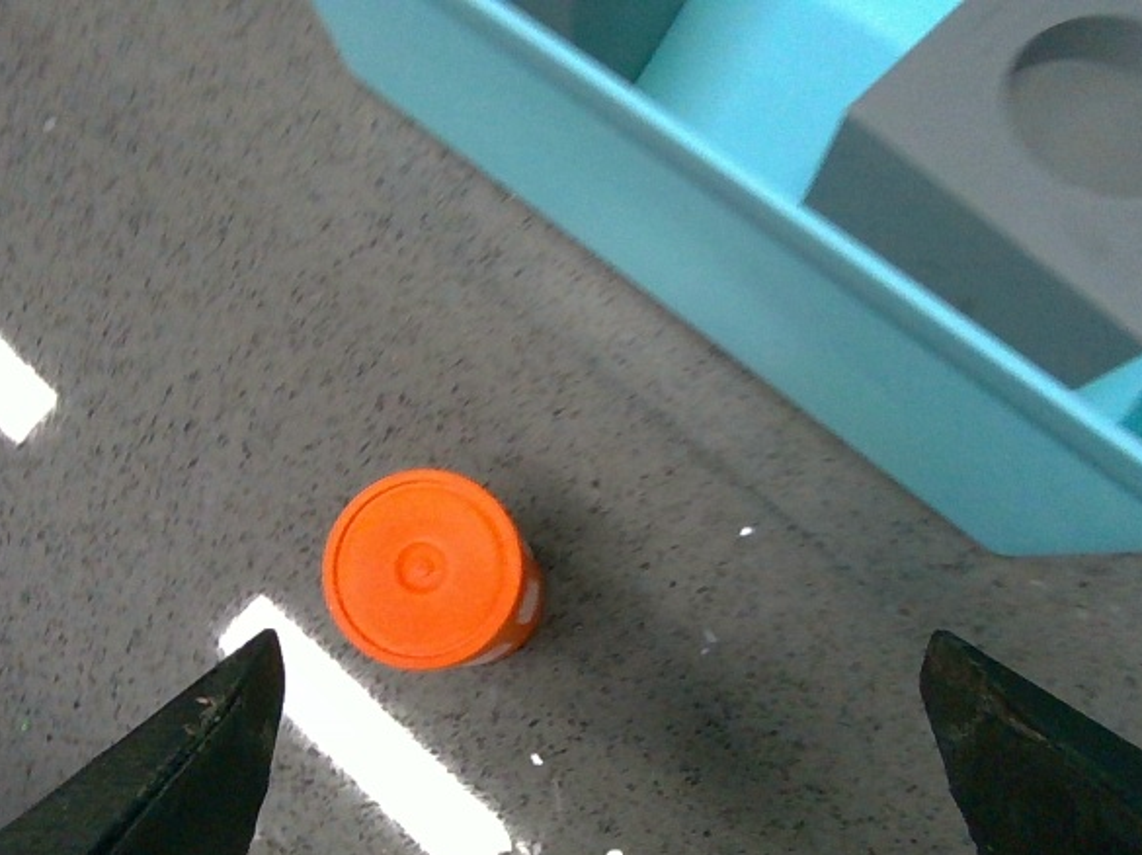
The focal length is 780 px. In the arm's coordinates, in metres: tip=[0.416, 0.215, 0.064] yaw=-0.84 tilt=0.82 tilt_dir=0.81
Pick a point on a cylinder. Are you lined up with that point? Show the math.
Cylinder: pixel (428, 570)
Going straight down, the gripper lands at: (583, 686)
Offset right in the picture: about -0.034 m
Offset up in the picture: about 0.021 m
Picture right, in the arm's axes = (cos(yaw), sin(yaw)) = (cos(-0.84), sin(-0.84)) = (0.667, -0.745)
Picture up, in the arm's axes = (-sin(yaw), cos(yaw)) = (0.745, 0.667)
Move = offset right * picture right + offset up * picture up = -0.034 * (0.667, -0.745) + 0.021 * (0.745, 0.667) = (-0.007, 0.039) m
Target = tip + move = (0.416, 0.215) + (-0.007, 0.039) = (0.409, 0.254) m
Distance to move = sqrt((-0.007)^2 + 0.039^2) = 0.040 m
Lined up (within 0.02 m)? 0.040 >= 0.02, so no
